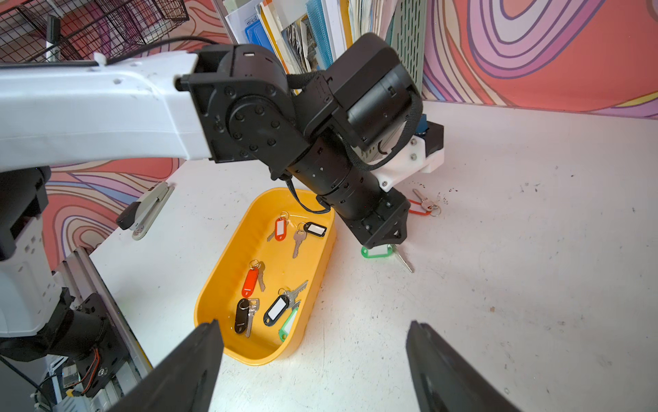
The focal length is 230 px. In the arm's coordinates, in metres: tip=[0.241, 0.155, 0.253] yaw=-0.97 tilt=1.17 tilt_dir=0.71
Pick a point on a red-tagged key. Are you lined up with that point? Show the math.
Red-tagged key: pixel (252, 275)
Where the gripper would land if it went straight down: (369, 386)
Gap right in the image ~ -0.184 m
Gap up in the image ~ 0.149 m
Image right, in the arm's axes = (cos(yaw), sin(yaw)) = (cos(-0.97), sin(-0.97)) = (0.565, -0.825)
Image up, in the arm's axes = (-sin(yaw), cos(yaw)) = (0.825, 0.565)
Move = gap right * image right + gap up * image up = -0.184 * (0.565, -0.825) + 0.149 * (0.825, 0.565) = (0.019, 0.236) m
Goal = tip + move = (0.241, 0.155) + (0.019, 0.236) = (0.260, 0.391) m
Distance to move = sqrt(0.019**2 + 0.236**2) = 0.237 m
Lined up (within 0.02 m)? 0.237 >= 0.02, so no
